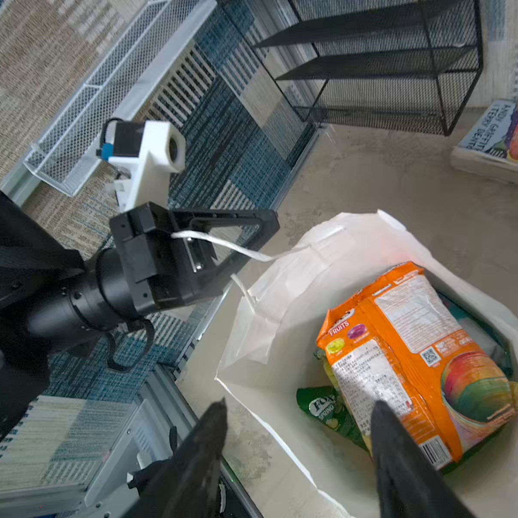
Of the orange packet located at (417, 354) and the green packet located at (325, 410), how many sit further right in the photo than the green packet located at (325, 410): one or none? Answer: One.
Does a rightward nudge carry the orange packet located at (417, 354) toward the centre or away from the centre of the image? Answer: Away from the centre.
